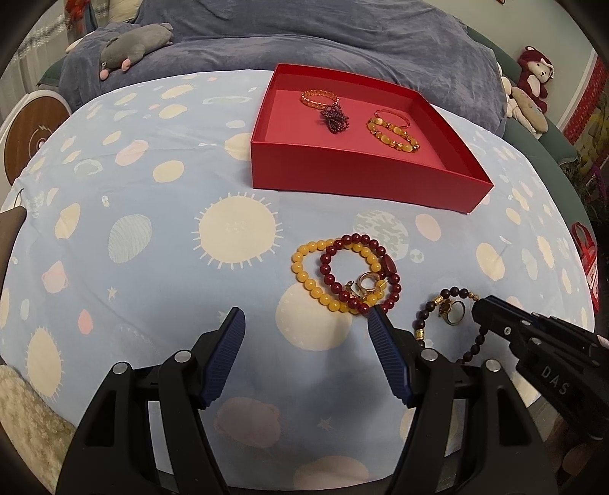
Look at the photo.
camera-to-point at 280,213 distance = 18.6cm
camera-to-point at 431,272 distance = 17.7cm
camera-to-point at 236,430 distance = 10.2cm
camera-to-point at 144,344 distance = 11.8cm
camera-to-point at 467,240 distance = 20.3cm
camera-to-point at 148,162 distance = 20.1cm
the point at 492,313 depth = 11.8cm
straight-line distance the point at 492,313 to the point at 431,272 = 6.7cm
